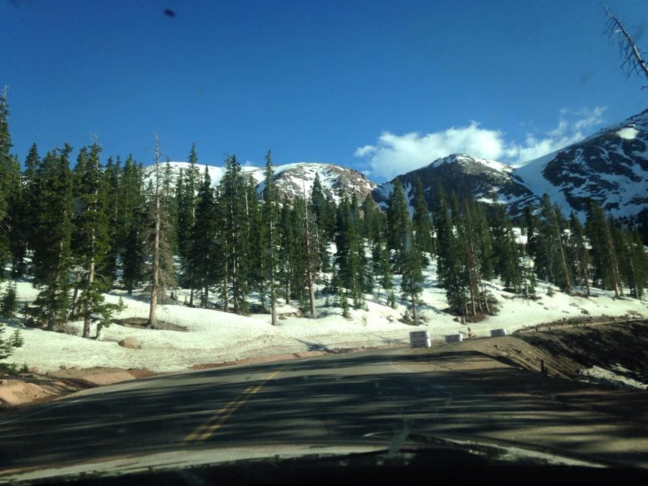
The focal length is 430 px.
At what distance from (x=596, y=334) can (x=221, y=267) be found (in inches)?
1412

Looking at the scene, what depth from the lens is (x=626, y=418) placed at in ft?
24.0

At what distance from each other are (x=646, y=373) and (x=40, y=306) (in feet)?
109

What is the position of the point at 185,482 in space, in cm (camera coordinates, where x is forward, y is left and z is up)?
(377, 121, -210)

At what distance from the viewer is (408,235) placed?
6619cm

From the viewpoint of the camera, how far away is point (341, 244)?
70.1 metres

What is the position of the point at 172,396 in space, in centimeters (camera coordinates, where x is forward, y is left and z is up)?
(1228, 432, -437)

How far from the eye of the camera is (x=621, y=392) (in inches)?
398

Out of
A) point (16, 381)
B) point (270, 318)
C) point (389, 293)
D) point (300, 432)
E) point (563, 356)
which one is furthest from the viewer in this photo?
point (389, 293)

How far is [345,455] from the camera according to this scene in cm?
447

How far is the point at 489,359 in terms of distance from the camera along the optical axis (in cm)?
1909

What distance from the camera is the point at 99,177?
3203cm

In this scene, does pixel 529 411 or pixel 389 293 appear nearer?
pixel 529 411

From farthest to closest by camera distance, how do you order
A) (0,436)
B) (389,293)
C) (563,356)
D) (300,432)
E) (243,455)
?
1. (389,293)
2. (563,356)
3. (0,436)
4. (300,432)
5. (243,455)

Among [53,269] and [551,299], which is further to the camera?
[551,299]

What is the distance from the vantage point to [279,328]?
4059cm

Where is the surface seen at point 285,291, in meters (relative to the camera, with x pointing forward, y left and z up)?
(58.31, 5.25, -6.62)

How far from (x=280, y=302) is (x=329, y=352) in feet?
66.4

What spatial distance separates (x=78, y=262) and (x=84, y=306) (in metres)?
3.08

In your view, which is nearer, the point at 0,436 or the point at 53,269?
the point at 0,436

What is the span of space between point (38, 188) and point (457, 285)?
53344 millimetres

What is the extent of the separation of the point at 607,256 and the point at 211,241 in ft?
215

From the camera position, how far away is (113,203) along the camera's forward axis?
2298 inches
